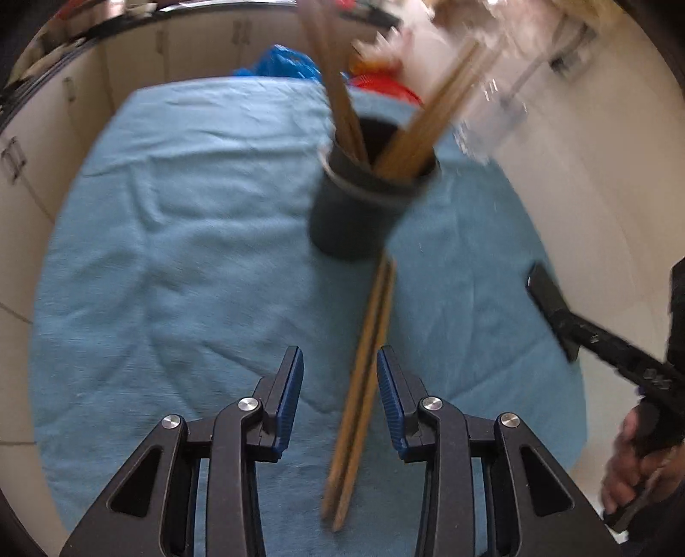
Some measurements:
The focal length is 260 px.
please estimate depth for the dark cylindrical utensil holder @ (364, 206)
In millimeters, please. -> Its depth is about 163 mm.
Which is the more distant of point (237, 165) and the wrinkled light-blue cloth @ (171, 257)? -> Point (237, 165) is further.
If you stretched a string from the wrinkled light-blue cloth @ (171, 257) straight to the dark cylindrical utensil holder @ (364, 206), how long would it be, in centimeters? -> Close to 15.4 cm.
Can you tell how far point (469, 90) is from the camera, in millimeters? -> Point (469, 90) sits about 137 mm away.
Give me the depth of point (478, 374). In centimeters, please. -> Roughly 21.9 cm.
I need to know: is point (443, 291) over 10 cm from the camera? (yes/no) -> yes
